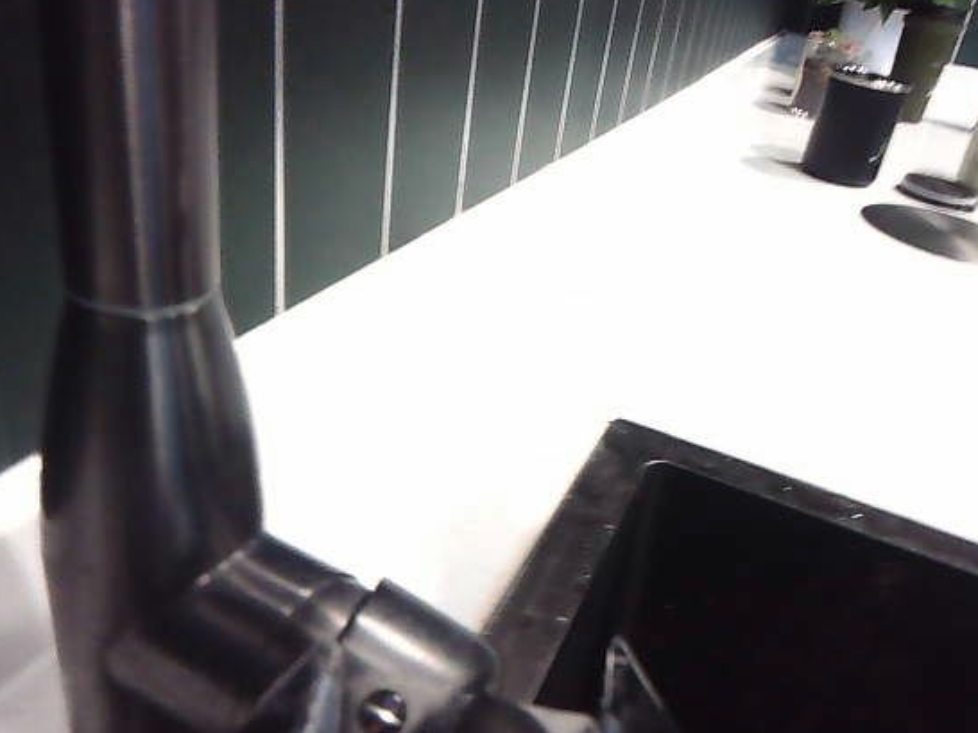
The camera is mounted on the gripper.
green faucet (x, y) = Green faucet not visible
